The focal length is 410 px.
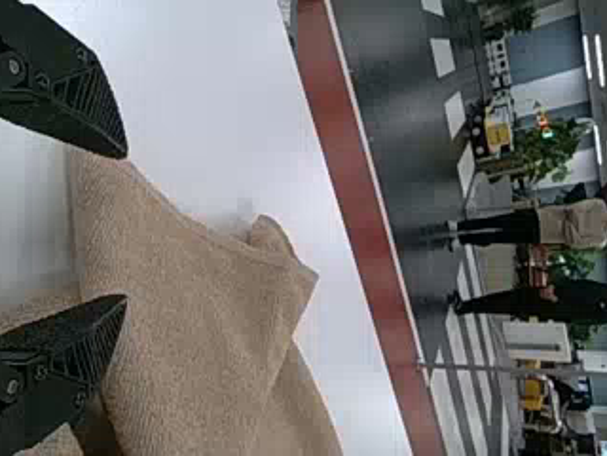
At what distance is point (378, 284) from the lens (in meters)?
2.896

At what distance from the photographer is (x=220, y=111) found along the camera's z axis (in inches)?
14.20

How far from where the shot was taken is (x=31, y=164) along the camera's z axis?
0.703 feet

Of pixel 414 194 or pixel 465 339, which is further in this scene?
pixel 465 339

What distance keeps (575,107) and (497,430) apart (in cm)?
1099.3

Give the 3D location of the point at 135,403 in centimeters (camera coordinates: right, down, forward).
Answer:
(-9.6, 10.1, 22.9)

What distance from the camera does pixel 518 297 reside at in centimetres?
441.1

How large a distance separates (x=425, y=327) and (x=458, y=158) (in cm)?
366.8

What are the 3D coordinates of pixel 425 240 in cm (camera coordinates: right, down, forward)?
(121.9, 12.3, 421.4)

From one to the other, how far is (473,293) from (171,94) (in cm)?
620.7

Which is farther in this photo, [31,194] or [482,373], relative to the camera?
[482,373]

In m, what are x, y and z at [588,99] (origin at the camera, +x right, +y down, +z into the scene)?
(8.484, -3.824, 12.730)

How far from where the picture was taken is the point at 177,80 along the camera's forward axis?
0.320m

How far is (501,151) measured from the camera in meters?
8.126

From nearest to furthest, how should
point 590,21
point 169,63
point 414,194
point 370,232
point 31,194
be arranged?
point 31,194 → point 169,63 → point 370,232 → point 414,194 → point 590,21

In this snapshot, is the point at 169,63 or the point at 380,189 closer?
the point at 169,63

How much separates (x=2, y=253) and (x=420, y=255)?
12.988 ft

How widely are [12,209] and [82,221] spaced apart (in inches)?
1.33

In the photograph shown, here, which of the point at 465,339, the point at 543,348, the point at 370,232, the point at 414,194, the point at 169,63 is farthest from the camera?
the point at 543,348

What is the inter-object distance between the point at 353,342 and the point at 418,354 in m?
3.222

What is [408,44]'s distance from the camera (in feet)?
15.655

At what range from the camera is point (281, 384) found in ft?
1.158

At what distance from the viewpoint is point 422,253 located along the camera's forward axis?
157.33 inches
